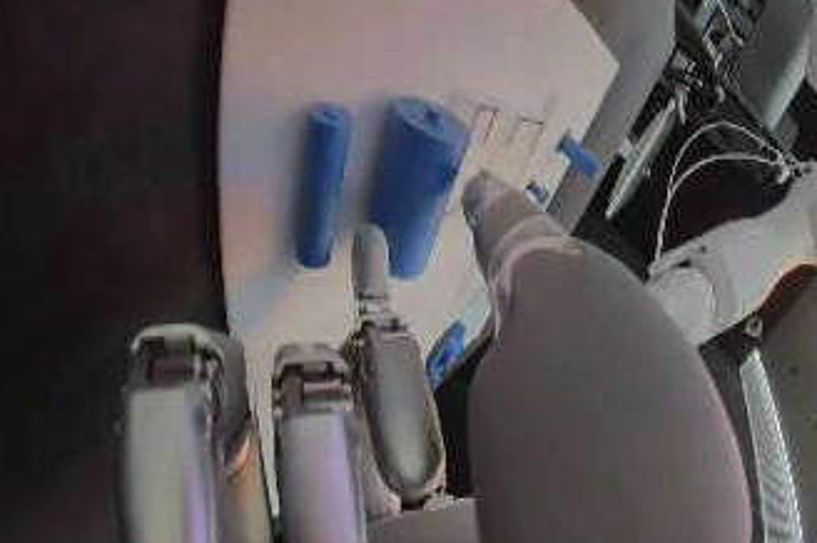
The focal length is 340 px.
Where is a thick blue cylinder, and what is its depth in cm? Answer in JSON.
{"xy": [422, 175], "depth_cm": 12.3}
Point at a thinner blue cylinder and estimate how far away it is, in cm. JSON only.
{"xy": [320, 180], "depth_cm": 10.1}
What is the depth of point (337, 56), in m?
0.09
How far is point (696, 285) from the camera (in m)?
0.37
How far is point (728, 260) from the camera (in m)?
0.36
